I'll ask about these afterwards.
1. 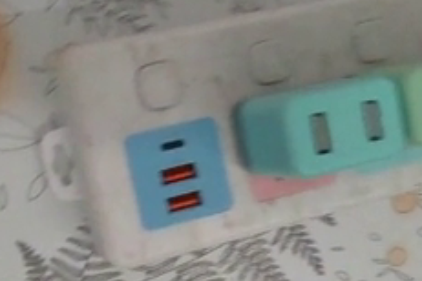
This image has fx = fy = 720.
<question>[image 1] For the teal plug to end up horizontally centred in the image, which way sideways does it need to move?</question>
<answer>left</answer>
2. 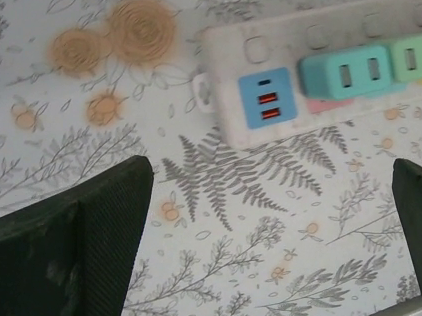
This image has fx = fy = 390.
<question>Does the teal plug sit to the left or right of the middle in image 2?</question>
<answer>right</answer>
